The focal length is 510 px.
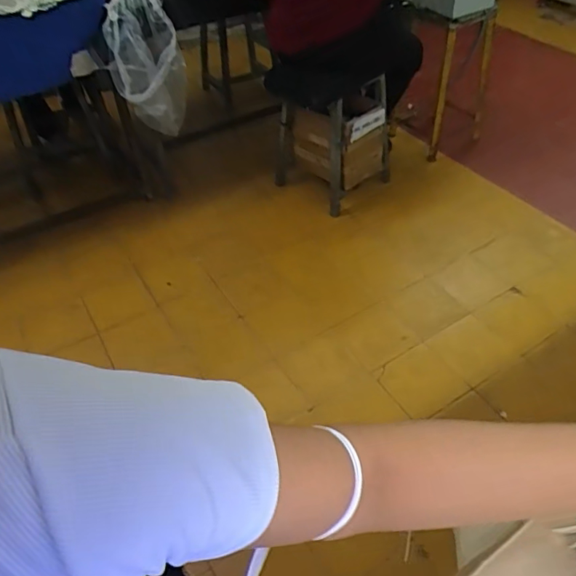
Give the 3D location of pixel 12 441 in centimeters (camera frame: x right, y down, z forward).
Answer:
(-9.4, 5.2, 17.5)

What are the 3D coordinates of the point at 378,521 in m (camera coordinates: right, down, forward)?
(0.064, 0.165, 0.357)

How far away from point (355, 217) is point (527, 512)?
157.9cm

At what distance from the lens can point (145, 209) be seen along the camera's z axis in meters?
1.911

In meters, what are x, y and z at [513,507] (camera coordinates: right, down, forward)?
(0.154, 0.149, 0.342)

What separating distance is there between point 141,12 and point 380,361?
4.117ft

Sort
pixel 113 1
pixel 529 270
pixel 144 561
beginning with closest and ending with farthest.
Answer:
1. pixel 144 561
2. pixel 113 1
3. pixel 529 270

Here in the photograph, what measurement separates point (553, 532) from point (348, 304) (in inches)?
46.78

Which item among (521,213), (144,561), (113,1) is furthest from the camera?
(521,213)

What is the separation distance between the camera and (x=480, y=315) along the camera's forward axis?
1541mm

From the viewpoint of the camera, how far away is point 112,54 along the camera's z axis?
1507mm

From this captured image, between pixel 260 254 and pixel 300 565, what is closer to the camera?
pixel 300 565

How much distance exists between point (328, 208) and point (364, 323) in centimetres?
53.7

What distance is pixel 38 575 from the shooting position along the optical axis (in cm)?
17.9

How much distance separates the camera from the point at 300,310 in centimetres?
164.0

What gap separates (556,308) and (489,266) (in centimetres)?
24.6

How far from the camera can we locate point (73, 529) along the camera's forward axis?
18.3 cm

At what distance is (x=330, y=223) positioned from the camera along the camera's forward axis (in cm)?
186.2

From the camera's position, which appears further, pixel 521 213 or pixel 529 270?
pixel 521 213

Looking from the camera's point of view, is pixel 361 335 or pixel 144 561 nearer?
pixel 144 561

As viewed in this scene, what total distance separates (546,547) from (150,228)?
1617 mm

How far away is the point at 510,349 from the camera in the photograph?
145.7 centimetres

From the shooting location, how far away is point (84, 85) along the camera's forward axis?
178.2 centimetres
